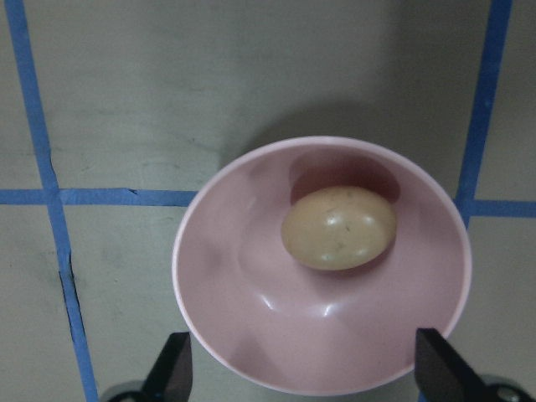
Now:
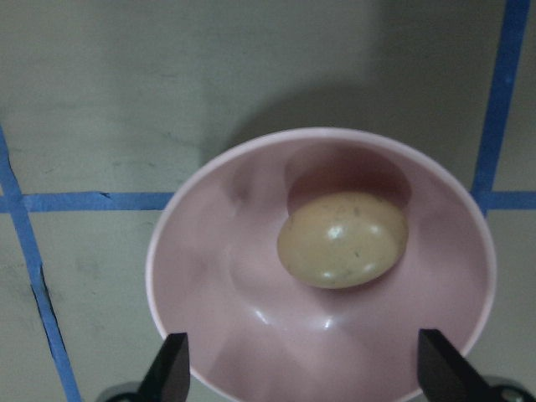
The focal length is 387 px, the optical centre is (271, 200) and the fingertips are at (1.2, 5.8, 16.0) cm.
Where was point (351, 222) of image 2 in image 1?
[346, 210]
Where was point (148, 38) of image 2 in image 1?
[181, 57]
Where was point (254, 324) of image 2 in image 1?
[261, 310]
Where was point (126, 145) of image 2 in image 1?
[155, 148]
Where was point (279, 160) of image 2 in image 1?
[287, 162]
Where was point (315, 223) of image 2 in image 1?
[315, 211]
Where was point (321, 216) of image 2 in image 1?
[320, 205]
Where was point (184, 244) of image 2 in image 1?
[204, 235]
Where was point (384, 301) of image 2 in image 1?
[376, 287]
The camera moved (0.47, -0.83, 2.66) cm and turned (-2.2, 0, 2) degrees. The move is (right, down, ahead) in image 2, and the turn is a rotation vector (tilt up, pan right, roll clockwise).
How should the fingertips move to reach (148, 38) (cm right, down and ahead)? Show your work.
In image 1: (181, 57)
Lens distortion: small
Without the rotation = (181, 57) rotated by (2.2, 0, -2) degrees = (174, 43)
Shift in x = 174 − 148 = 26 px
Pixels from centre = 174 − 271 = -97 px
Depth = (focal length × move right − pixels from centre × move ahead) ÷ shift = (387 × 0.47 − (-97) × 2.66) ÷ 26 = (181.89 − (-258.02)) ÷ 26 = 439.91 ÷ 26 = 16.9 cm
Right of the camera = (x − centre x) × depth ÷ focal length = (148 − 271) × 16.9 ÷ 387 = -5.4 cm
Down from the camera = (y − centre y) × depth ÷ focal length = (38 − 200) × 16.9 ÷ 387 = -7.1 cm
From the fingertips = (right, down, depth) − fingertips = (-5.4, -7.1, 16.9) − (1.2, 5.8, 16.0) = (-6.6, -12.9, 0.9) cm
Between the fingers? no
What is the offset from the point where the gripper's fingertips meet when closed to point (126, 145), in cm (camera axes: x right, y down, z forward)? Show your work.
In image 1: (155, 148)
Lens distortion: small
Without the rotation = (155, 148) rotated by (2.2, 0, -2) degrees = (152, 137)
Shift in x = 152 − 126 = 26 px
Pixels from centre = 152 − 271 = -119 px
Depth = (focal length × move right − pixels from centre × move ahead) ÷ shift = (387 × 0.47 − (-119) × 2.66) ÷ 26 = (181.89 − (-316.54)) ÷ 26 = 498.43 ÷ 26 = 19.2 cm
Right of the camera = (x − centre x) × depth ÷ focal length = (126 − 271) × 19.2 ÷ 387 = -7.2 cm
Down from the camera = (y − centre y) × depth ÷ focal length = (145 − 200) × 19.2 ÷ 387 = -2.7 cm
From the fingertips = (right, down, depth) − fingertips = (-7.2, -2.7, 19.2) − (1.2, 5.8, 16.0) = (-8.4, -8.5, 3.2) cm
Between the fingers? no
